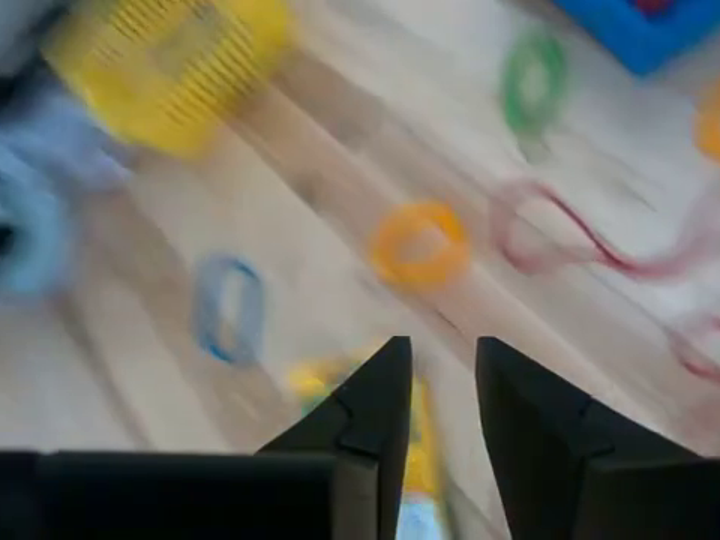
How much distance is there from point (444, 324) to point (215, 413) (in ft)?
0.50

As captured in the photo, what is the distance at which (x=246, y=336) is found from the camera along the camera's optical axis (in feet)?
1.01

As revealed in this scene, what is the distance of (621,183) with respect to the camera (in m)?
0.24

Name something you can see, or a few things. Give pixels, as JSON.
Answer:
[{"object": "orange band", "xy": [420, 245]}]

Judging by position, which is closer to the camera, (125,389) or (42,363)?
(125,389)

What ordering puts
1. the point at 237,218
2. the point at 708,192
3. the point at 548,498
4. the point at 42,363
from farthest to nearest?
1. the point at 42,363
2. the point at 237,218
3. the point at 708,192
4. the point at 548,498

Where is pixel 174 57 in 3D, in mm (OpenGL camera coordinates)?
(-146, 168, -396)

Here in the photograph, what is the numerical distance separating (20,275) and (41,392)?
0.09m

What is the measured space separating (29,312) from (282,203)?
23.7 centimetres

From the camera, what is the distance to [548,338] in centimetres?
23.2

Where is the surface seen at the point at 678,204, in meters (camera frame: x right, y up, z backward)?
(0.153, 0.031, -0.222)

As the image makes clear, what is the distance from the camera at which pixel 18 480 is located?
0.04 metres

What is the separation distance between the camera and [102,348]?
359 millimetres

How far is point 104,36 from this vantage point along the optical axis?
0.37 m

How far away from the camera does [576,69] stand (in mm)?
261

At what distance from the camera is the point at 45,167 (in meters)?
0.39

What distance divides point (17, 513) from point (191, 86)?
1.088 feet

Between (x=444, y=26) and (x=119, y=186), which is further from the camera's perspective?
(x=119, y=186)
